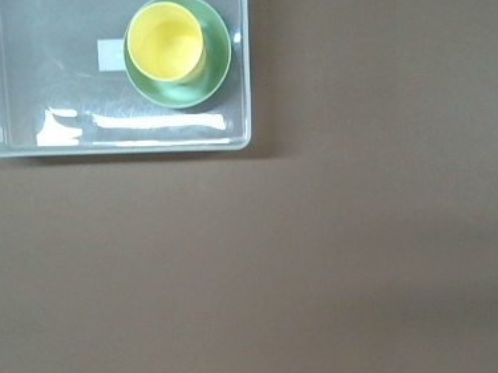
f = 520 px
> would the cup at [165, 33] be more than 7 inches across
No
> What's the distance from my viewpoint to the small white label at [112, 56]?
Somewhere near 23.8 inches.
> camera to the cup at [165, 33] distance pls
20.2 inches.
